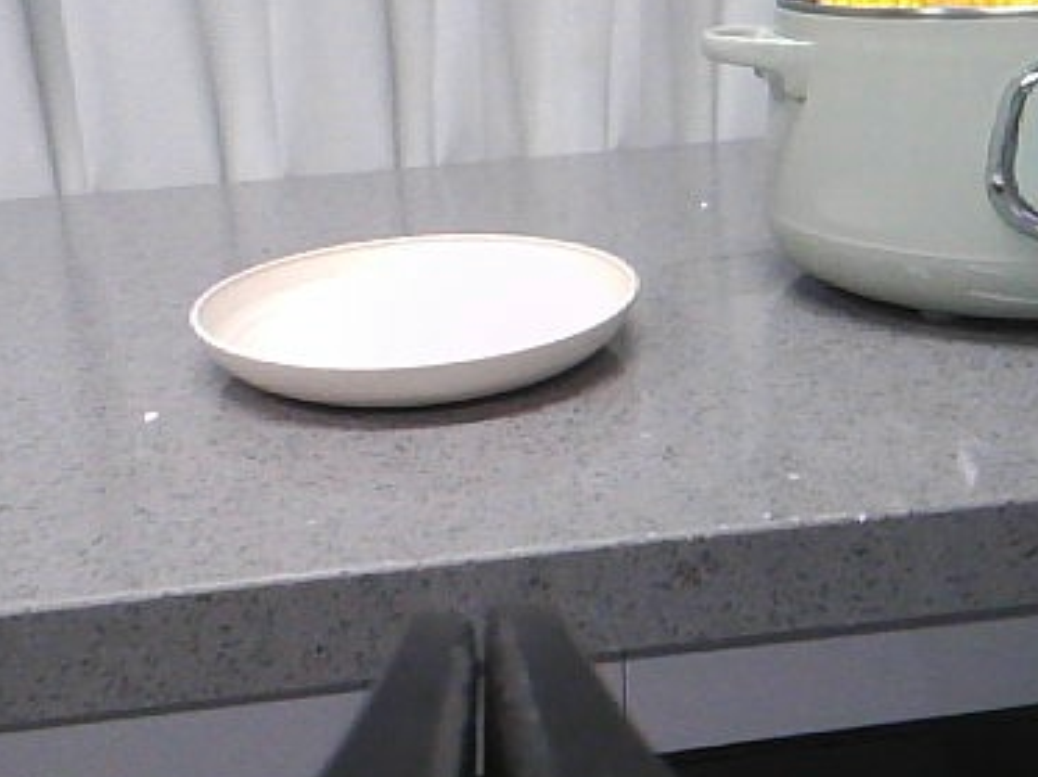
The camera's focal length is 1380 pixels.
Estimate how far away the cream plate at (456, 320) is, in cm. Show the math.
Physical size ≈ 18.3 cm
Endpoints: (190, 320), (621, 320)
Apparent size = 621 - 190 = 431 px
Depth = focal length · physical size / apparent size = 1380 · 18.3 / 431 = 58.6 cm
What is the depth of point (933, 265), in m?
0.565
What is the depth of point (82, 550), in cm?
44.9
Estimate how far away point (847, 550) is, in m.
0.439
